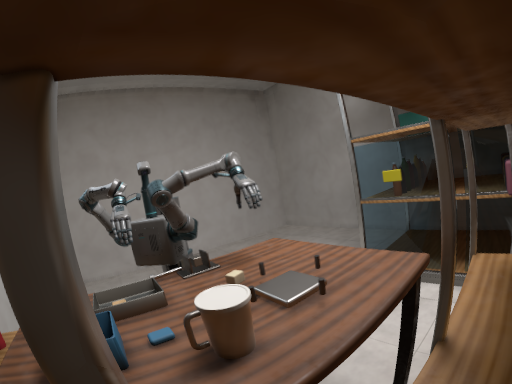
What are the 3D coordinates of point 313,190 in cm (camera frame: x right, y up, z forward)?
(109.8, 2.9, 471.8)

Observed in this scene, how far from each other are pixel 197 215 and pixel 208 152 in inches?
46.01

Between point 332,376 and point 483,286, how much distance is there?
3.002ft

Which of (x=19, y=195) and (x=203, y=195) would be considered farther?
(x=203, y=195)

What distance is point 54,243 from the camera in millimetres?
75

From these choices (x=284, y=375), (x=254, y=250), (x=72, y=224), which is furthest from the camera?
(x=72, y=224)

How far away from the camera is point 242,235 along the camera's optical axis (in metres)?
4.855

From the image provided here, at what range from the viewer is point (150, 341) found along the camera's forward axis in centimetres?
44.4

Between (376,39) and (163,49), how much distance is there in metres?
0.107

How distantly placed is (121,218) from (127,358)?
0.528 metres

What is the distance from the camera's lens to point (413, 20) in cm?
8.4

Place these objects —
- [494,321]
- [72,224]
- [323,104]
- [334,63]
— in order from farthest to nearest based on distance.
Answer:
[323,104] > [72,224] > [494,321] > [334,63]

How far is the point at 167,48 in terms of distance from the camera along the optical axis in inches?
3.67

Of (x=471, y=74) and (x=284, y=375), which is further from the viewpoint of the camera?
(x=284, y=375)

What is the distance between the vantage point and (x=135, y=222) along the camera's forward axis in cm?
118.0

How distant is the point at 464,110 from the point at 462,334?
570 mm

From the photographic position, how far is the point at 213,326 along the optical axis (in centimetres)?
38.5

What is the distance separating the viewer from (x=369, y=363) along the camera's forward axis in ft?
3.561

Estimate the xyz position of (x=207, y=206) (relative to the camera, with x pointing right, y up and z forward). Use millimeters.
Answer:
(-874, -261, 4469)

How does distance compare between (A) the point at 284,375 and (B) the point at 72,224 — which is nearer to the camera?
(A) the point at 284,375

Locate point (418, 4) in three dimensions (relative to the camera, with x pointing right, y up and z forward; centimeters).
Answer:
(7.0, 8.0, 7.0)

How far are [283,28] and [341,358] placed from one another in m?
0.473

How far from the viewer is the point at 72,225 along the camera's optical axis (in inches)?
122.36
